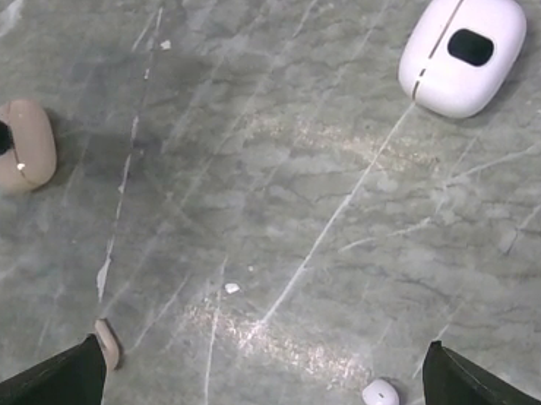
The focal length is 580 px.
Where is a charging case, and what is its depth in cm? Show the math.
Pixel: (467, 40)
Edges: (415, 26), (506, 72)
Span in the image = √((506 - 415)² + (72 - 26)²) = 102 px
Real span ≈ 4.4 cm
Distance = focal length × real span / span in the image = 580 × 4.4 / 102 = 25.0 cm
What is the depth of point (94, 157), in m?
0.344
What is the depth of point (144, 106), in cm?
32.9
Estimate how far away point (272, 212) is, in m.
0.301
